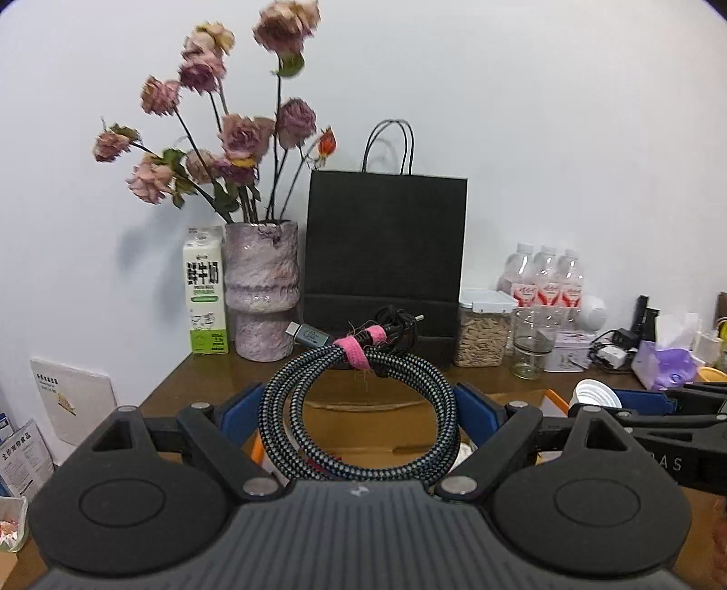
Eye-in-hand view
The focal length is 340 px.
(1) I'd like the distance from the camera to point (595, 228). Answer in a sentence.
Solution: The estimated depth of point (595, 228) from the camera is 62.5 centimeters.
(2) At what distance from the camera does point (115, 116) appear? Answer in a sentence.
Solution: The distance between the camera and point (115, 116) comes out to 55.0 centimeters.
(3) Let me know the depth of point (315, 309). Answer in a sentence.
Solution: The range from the camera to point (315, 309) is 55.9 centimeters.
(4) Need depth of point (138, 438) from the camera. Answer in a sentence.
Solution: The distance from the camera to point (138, 438) is 6.9 centimeters.
